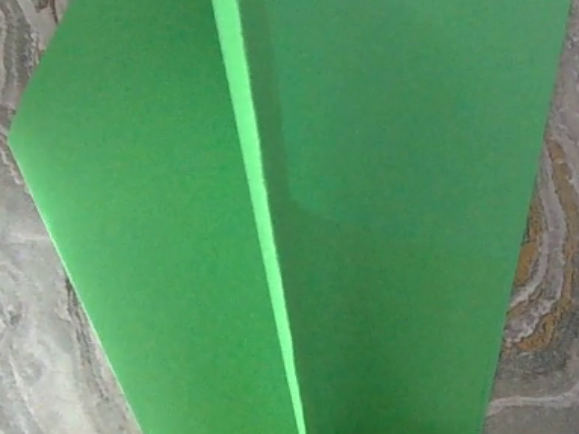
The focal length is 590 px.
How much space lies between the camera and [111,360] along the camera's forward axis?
0.331ft

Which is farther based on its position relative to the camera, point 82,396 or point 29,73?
point 29,73

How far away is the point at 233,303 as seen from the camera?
101mm

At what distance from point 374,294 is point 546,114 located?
0.167ft

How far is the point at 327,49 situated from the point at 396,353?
0.059 meters

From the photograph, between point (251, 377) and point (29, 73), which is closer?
point (251, 377)

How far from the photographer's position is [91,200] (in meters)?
0.109

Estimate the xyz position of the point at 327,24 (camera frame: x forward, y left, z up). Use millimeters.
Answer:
(118, -8, 38)

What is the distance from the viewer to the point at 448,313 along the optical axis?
0.332 feet

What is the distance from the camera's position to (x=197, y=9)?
4.72 inches

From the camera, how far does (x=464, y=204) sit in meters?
0.107

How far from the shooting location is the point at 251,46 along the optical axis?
116 mm

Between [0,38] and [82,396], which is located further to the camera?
[0,38]

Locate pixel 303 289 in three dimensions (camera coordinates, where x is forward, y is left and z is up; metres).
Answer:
(0.102, -0.002, -0.013)

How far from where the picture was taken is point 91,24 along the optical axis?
12.2cm

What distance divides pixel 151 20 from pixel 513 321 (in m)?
0.090

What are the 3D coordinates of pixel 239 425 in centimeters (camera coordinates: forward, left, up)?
(9.5, 0.8, -3.4)

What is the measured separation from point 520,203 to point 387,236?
0.087 ft

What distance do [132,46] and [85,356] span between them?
0.060m

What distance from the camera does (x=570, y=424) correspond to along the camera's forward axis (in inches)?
3.75
